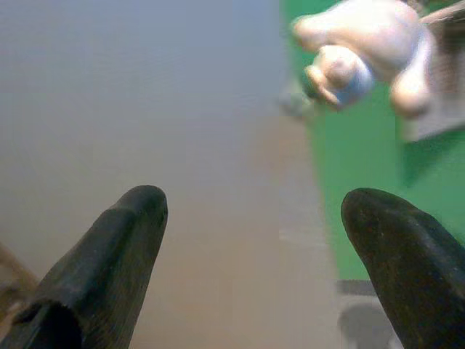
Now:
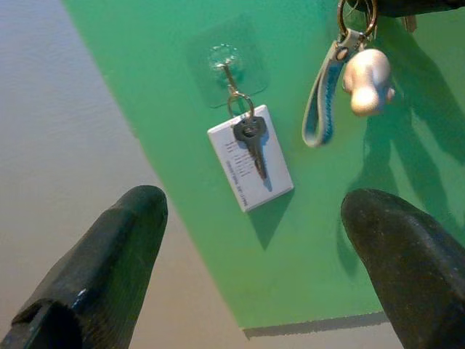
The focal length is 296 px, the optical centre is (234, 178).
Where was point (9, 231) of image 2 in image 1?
[116, 140]
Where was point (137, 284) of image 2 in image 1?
on the gripper
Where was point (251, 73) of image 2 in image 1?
out of view
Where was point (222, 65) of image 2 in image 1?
out of view
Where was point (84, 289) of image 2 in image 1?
on the gripper
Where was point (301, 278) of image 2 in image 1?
hidden
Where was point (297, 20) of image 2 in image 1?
out of view
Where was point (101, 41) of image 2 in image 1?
out of view
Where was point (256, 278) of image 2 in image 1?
hidden
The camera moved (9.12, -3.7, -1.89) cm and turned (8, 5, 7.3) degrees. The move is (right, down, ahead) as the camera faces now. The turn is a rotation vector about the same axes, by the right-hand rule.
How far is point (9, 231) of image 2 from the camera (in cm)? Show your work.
In image 1: (116, 140)
Lens distortion: small
Corrected for the turn = (116, 140) rotated by (-8, -5, -7.3) degrees = (84, 198)
Disparity in x = 84 − 9 = 75 px
Pixels from centre = 84 − 234 = -150 px
Depth = (focal length × move right − pixels from centre × move ahead) / disparity = (296 × 9.12 − (-150) × (-1.89)) / 75 = (2699.52 − 283.5) / 75 = 2416.02 / 75 = 32.2 cm
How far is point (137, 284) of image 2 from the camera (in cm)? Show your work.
In image 1: it moves with the camera, so can't triangulate
Estimated depth ≈ 7.5 cm
